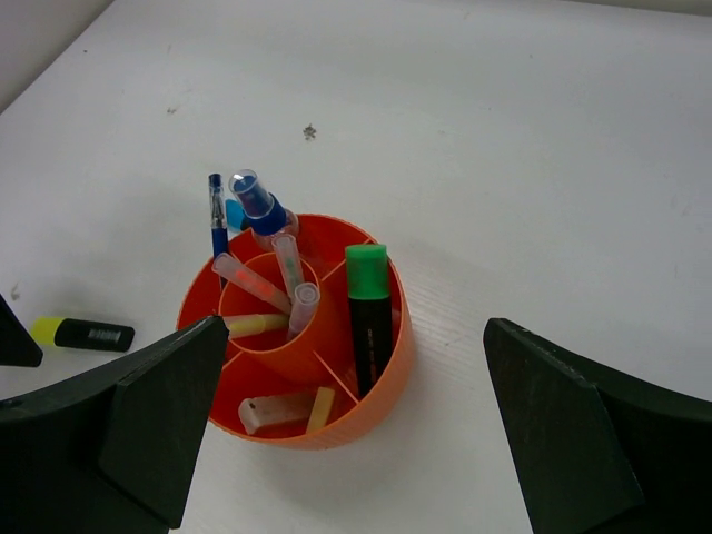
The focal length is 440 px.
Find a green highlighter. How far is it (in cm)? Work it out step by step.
Pixel: (367, 260)
Edge pixels: (351, 321), (391, 318)
Size in pixels = sqrt((391 - 351)**2 + (321 - 318)**2) = 40 px
Physical size ~ 2.5 cm
Distance from the camera = focal length * physical size / size in pixels = 440 * 2.5 / 40 = 27.5 cm
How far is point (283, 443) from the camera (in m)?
0.238
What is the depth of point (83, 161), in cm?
53.4
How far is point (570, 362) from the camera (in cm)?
9.8
